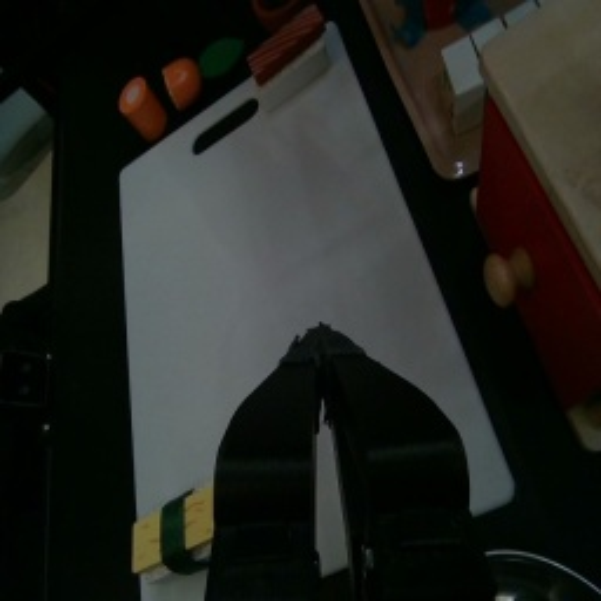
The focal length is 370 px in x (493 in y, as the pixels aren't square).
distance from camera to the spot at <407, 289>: 28.3 centimetres.
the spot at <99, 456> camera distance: 36.4 centimetres.
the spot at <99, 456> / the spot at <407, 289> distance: 31.8 centimetres.
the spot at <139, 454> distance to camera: 34.1 centimetres.
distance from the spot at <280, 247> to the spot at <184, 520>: 18.8 centimetres.
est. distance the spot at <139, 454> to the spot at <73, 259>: 25.5 centimetres.
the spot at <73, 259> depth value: 48.4 centimetres.
